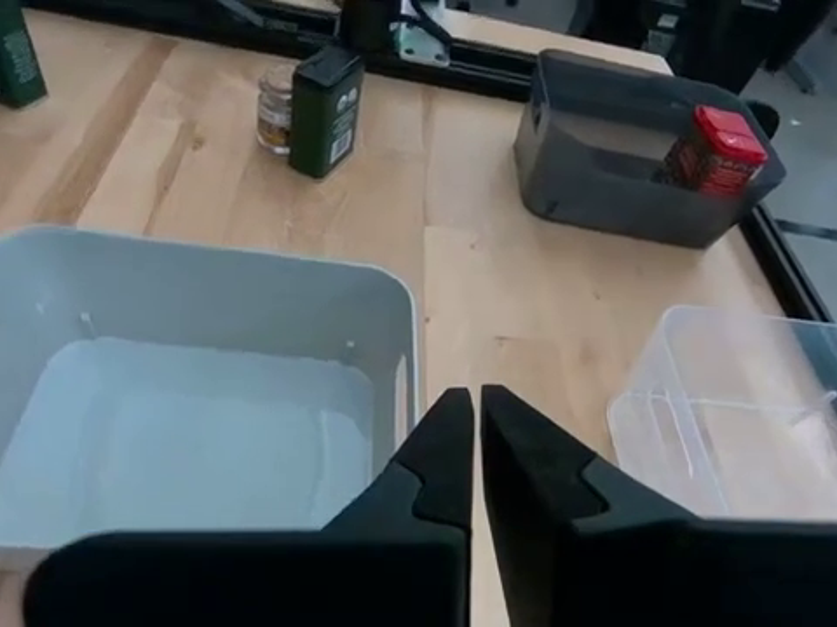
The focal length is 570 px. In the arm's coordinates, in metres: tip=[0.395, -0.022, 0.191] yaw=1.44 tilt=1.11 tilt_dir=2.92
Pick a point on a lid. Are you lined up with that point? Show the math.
Lid: at (722, 124)
Spot straight below the gripper: below the picture
Gap right in the picture ≈ 0.253 m
Gap up in the picture ≈ 0.356 m
Picture right, in the arm's axes = (cos(yaw), sin(yaw)) = (cos(1.44), sin(1.44)) = (0.130, 0.991)
Picture up, in the arm's axes = (-sin(yaw), cos(yaw)) = (-0.991, 0.130)
Move = gap right * picture right + gap up * picture up = 0.253 * (0.130, 0.991) + 0.356 * (-0.991, 0.130) = (-0.320, 0.297) m
Target = tip + move = (0.395, -0.022) + (-0.320, 0.297) = (0.075, 0.275) m
Distance to move = sqrt((-0.320)^2 + 0.297^2) = 0.437 m
Lined up (within 0.02 m)? 0.437 >= 0.02, so no
